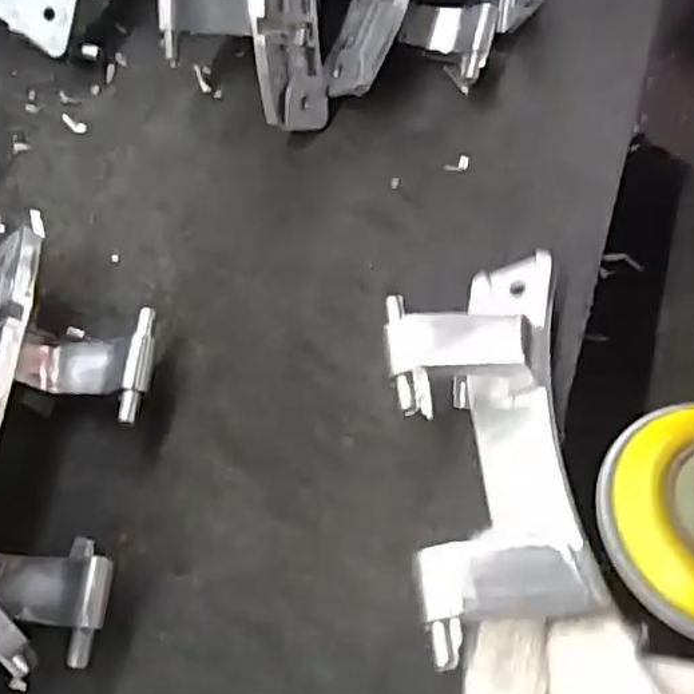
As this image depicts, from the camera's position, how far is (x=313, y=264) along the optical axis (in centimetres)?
28.0

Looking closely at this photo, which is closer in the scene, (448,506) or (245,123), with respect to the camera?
(448,506)

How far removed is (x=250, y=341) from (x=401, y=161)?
99 mm

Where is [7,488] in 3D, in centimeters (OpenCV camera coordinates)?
(-10.8, 4.5, 23.3)

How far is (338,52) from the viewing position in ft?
1.012

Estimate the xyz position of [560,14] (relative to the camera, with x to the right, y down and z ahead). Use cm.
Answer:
(9.5, -14.8, 34.8)

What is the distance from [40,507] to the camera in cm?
23.2

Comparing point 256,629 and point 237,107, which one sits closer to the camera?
point 256,629

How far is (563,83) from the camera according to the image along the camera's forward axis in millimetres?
332

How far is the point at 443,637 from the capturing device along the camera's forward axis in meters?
0.189

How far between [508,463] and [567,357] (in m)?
0.055

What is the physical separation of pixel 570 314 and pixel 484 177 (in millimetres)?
66

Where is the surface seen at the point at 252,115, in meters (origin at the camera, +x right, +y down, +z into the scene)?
(-0.039, -0.094, 0.309)

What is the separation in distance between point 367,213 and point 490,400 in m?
0.089

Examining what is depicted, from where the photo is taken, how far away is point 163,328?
26.6cm

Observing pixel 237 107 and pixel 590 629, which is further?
pixel 237 107

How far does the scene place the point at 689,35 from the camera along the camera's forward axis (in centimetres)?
150.1

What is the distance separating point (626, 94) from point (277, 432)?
8.46 inches

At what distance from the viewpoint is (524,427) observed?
241mm

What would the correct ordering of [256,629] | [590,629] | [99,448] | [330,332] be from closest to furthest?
[590,629] → [256,629] → [99,448] → [330,332]

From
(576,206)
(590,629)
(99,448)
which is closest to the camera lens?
(590,629)

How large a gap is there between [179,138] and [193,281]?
6.5 centimetres

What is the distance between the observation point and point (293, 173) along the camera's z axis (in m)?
0.300
